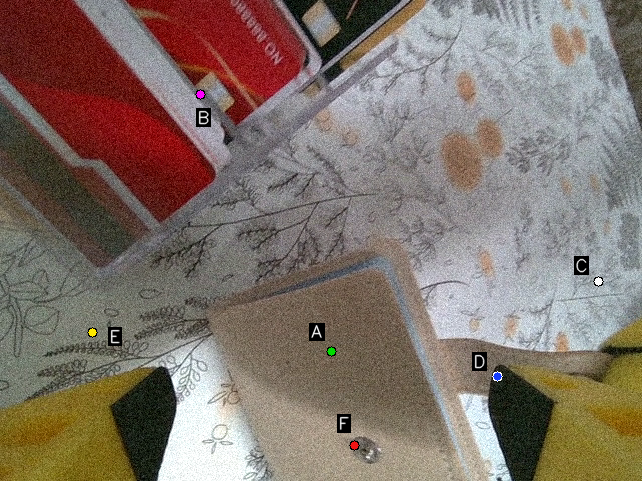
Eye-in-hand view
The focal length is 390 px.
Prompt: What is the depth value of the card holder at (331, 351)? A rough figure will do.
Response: 0.11 meters

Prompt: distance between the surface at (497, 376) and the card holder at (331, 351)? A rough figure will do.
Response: 0.04 meters

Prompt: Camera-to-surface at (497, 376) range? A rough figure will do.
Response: 0.09 meters

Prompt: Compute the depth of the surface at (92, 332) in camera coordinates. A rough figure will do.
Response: 0.13 meters

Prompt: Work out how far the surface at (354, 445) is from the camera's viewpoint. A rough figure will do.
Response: 0.11 meters

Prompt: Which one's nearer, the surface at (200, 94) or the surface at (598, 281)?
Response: the surface at (200, 94)

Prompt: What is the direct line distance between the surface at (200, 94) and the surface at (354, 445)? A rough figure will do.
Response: 0.11 meters

